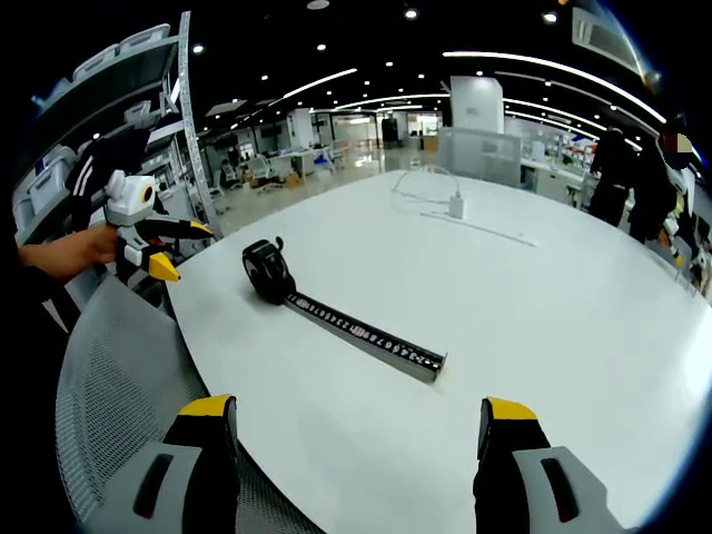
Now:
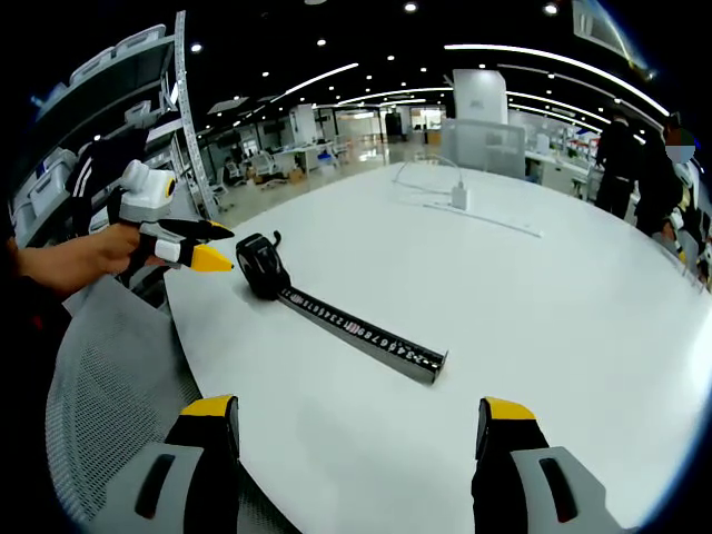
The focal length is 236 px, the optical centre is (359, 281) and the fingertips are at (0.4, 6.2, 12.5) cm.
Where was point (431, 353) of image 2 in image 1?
[432, 354]
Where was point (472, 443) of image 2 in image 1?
[473, 443]
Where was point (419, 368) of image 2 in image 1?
[421, 369]
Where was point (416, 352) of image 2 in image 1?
[418, 353]
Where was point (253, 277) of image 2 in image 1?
[259, 282]
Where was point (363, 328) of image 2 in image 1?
[368, 332]
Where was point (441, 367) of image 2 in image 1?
[441, 367]
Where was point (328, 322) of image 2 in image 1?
[334, 325]
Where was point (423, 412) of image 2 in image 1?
[423, 412]
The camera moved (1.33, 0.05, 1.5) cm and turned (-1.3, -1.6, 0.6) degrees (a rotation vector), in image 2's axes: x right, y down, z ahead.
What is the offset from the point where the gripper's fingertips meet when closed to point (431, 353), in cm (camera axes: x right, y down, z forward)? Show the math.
In image 1: (432, 354)
Lens distortion: small
Without the rotation = (432, 354) rotated by (1.3, 1.6, -0.6) degrees = (440, 348)
Disparity in x = 440 - 431 = 9 px, too small to triangulate
Depth by eye ≈ 20.8 cm
Right of the camera ≈ 6.7 cm
Down from the camera ≈ 6.8 cm
From the fingertips = (right, down, depth) - fingertips = (6.7, 6.8, 20.8) - (0.4, 6.2, 12.5) = (6.3, 0.6, 8.3) cm
Between the fingers? no
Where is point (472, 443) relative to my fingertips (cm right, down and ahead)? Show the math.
In image 1: (473, 443)
Lens distortion: too large to triangulate
Depth by eye ≈ 14.4 cm
Right of the camera ≈ 9.2 cm
Down from the camera ≈ 13.3 cm
From the fingertips = (right, down, depth) - fingertips = (9.2, 13.3, 14.4) - (0.4, 6.2, 12.5) = (8.8, 7.1, 1.9) cm
Between the fingers? no
